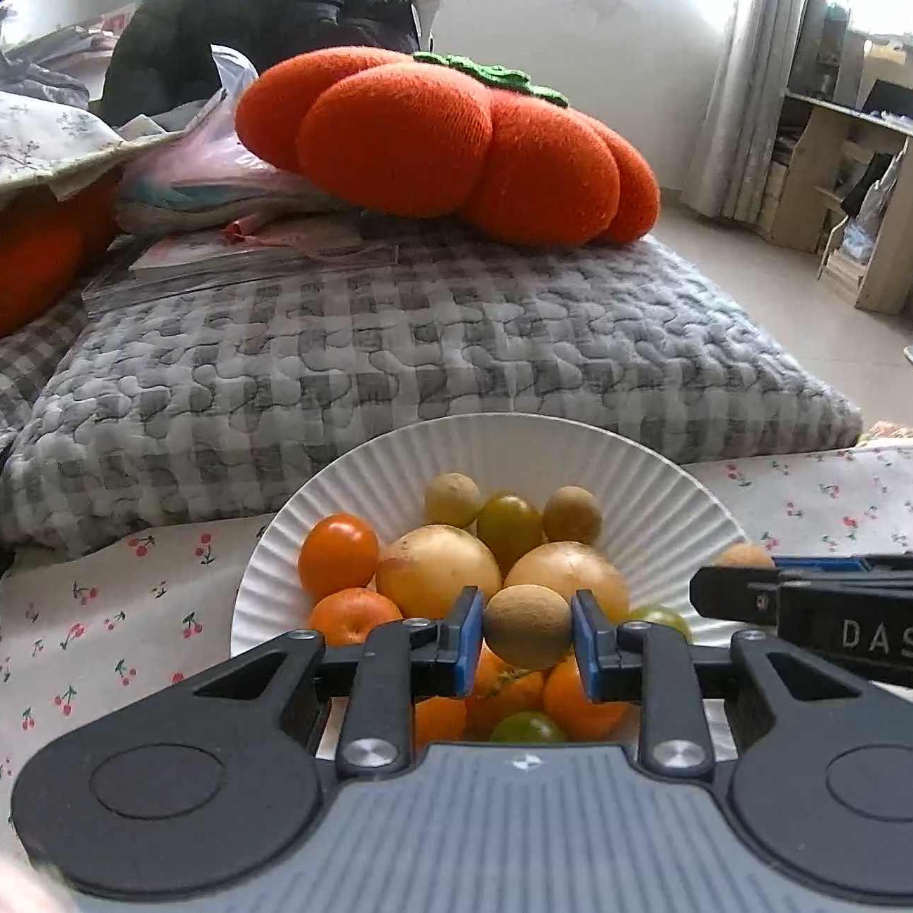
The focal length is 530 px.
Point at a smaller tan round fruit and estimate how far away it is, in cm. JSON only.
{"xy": [527, 622], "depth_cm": 14.1}
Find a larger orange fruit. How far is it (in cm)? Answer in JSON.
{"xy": [504, 689], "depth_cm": 16.7}
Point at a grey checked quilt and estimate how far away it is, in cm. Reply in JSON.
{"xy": [188, 407], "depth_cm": 22.3}
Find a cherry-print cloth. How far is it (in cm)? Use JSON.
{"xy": [121, 622], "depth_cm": 19.3}
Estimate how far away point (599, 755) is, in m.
0.060
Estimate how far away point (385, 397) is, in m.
0.254
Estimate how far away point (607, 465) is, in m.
0.248
